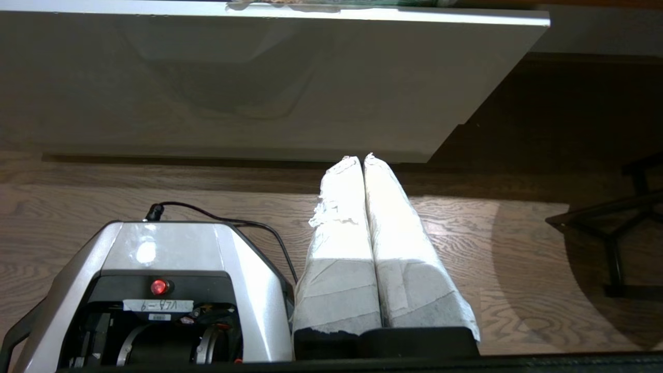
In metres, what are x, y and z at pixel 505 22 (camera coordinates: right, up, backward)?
(0.176, 0.169, -0.344)

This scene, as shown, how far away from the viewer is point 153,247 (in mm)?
640

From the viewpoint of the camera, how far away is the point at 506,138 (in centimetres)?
94.2

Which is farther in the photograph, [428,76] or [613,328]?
[613,328]

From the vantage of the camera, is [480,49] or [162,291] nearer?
[480,49]

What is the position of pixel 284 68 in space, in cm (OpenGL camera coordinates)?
(-6.5, 15.8, -44.7)

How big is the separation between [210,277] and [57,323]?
0.286 meters

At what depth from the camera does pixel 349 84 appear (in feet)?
1.575

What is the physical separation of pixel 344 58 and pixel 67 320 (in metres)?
0.671

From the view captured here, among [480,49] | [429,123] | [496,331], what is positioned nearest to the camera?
[480,49]

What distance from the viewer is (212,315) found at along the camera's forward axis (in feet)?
2.027

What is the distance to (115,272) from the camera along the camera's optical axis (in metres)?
0.630

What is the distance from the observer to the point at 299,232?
2.944ft

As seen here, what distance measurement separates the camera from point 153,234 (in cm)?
64.6

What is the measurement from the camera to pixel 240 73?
18.24 inches

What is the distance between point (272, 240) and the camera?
894 mm

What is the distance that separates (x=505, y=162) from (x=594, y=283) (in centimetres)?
37.8

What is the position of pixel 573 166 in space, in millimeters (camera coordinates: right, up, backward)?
(662, 57, -923)

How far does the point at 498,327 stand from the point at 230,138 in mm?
787

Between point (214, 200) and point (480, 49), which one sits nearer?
point (480, 49)

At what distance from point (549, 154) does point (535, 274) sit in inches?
13.17

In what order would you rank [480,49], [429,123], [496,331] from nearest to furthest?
1. [480,49]
2. [429,123]
3. [496,331]

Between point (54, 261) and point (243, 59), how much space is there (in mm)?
873
